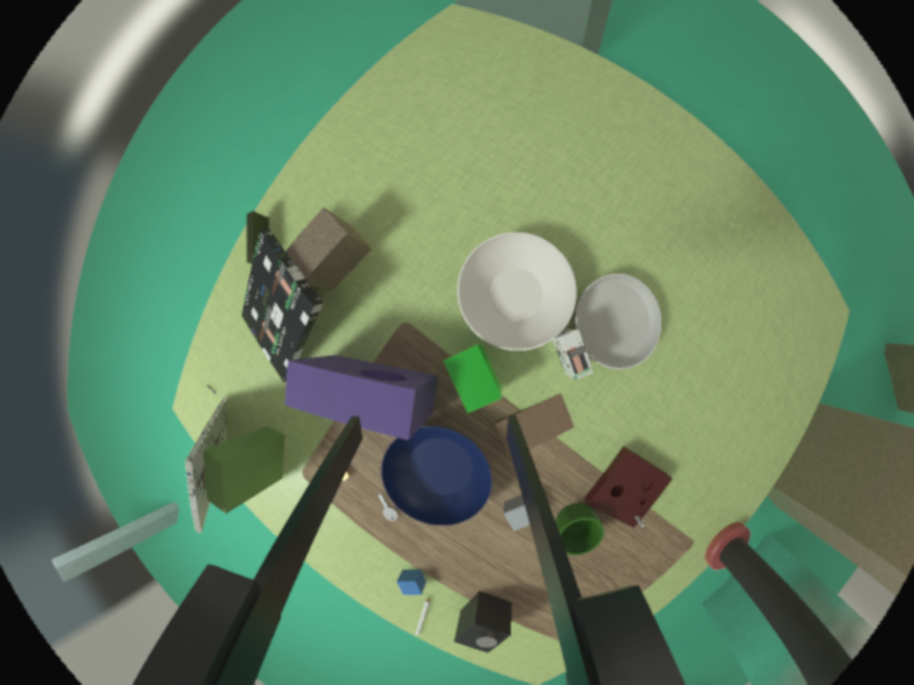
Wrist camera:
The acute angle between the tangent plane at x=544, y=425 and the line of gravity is 82 degrees.
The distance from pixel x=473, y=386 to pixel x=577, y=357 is 10.7 cm.
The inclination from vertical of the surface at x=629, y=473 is 90 degrees.
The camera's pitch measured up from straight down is 9 degrees.
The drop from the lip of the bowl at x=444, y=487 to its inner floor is 3.7 cm.
